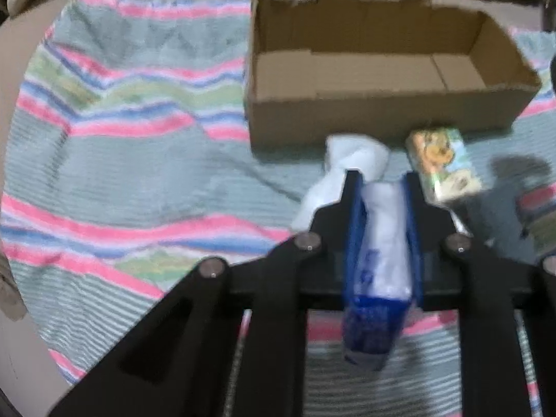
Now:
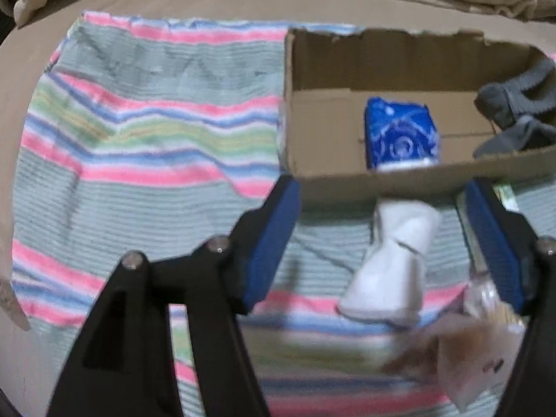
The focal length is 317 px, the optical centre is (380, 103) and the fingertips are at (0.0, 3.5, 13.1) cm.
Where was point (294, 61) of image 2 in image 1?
[259, 24]
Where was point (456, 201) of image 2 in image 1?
[406, 144]
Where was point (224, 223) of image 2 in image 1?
[193, 160]
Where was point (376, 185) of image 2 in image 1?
[324, 116]
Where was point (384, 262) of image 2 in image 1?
[329, 185]
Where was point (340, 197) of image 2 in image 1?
[296, 137]
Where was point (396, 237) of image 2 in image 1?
[342, 165]
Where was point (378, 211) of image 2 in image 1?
[327, 144]
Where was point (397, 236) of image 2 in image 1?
[343, 164]
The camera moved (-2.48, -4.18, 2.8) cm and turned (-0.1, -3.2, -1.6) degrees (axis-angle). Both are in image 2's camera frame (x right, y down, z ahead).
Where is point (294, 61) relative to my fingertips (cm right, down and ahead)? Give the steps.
Match in image 1: (259, 24)
Lens distortion: too large to triangulate
Depth by eye ≈ 25.2 cm
Right of the camera ≈ -7.0 cm
Down from the camera ≈ -3.5 cm
Offset = (right, down, depth) - fingertips = (-7.0, -3.5, 25.2) - (0.0, 3.5, 13.1) = (-7.0, -7.0, 12.1) cm
Would the fingertips close on that exact spot? no
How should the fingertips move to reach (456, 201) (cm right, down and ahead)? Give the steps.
Match in image 1: (406, 144)
Lens distortion: too large to triangulate
Depth by eye ≈ 23.7 cm
Right of the camera ≈ 6.1 cm
Down from the camera ≈ 7.7 cm
Offset = (right, down, depth) - fingertips = (6.1, 7.7, 23.7) - (0.0, 3.5, 13.1) = (6.1, 4.2, 10.6) cm
Would the fingertips close on that exact spot? no
